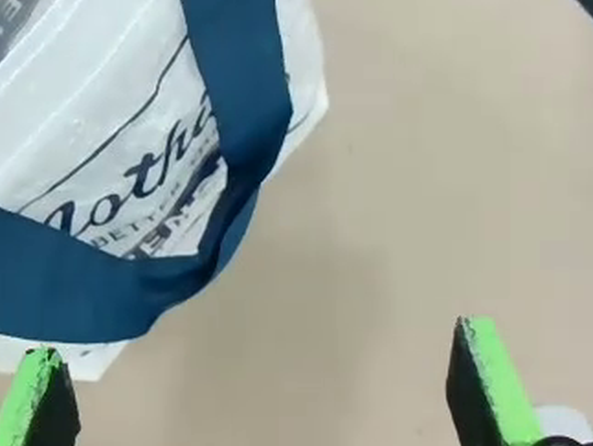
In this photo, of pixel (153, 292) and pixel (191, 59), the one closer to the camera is pixel (191, 59).
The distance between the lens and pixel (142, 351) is 40.8 cm.
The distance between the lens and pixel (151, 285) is 26.3 cm.
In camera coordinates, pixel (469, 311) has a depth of 43.5 cm.
